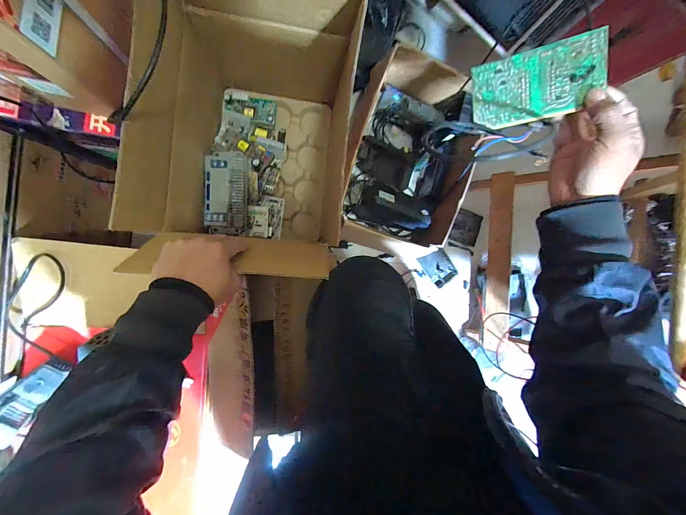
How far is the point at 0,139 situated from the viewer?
15.74 inches

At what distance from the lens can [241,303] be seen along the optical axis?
0.447 metres

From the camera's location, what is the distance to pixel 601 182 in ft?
1.078

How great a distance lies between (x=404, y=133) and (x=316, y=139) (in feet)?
0.760

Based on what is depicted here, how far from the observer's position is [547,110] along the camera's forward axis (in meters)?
0.358

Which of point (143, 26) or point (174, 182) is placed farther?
point (174, 182)

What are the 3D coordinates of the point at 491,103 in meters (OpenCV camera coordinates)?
(0.193, -0.200, 0.381)

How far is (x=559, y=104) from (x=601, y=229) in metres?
0.156

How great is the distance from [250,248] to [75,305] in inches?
11.66

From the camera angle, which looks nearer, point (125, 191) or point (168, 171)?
point (125, 191)

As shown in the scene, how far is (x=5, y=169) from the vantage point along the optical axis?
416 millimetres

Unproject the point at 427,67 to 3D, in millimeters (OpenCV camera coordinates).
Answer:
(188, -426, 657)

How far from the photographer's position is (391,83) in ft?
2.376

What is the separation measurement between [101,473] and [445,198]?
74.0 cm

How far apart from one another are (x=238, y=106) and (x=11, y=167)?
1.442ft

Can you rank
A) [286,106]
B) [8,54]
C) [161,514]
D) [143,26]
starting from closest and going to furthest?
[8,54] → [143,26] → [161,514] → [286,106]

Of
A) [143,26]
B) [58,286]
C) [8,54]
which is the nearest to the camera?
[8,54]

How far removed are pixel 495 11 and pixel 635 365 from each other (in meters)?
0.686

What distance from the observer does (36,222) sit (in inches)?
18.78

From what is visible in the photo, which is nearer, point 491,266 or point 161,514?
point 161,514

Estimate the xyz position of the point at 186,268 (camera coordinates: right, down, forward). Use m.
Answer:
(-0.183, 0.013, 0.344)

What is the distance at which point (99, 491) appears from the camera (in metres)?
0.211

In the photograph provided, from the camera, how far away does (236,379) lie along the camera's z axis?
18.54 inches
